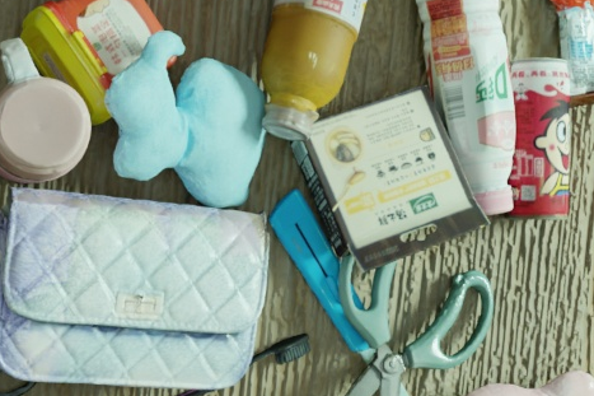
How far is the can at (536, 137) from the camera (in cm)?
97.2
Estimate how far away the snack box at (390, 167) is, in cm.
91.3
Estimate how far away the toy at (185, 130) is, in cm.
85.4
